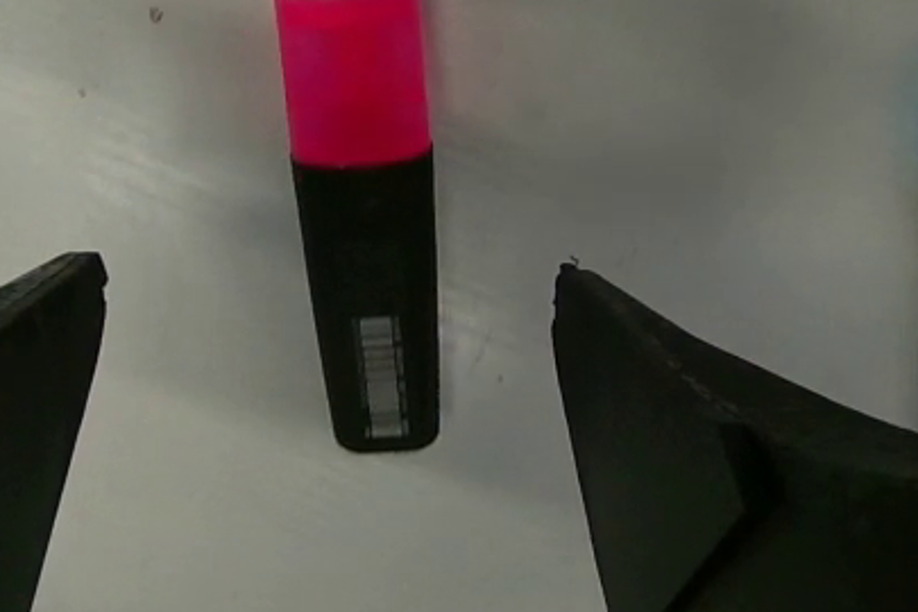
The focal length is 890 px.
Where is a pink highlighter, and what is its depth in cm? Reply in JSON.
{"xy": [350, 32], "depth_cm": 15.8}
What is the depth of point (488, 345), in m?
0.201
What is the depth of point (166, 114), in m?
0.182
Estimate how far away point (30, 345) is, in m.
0.119
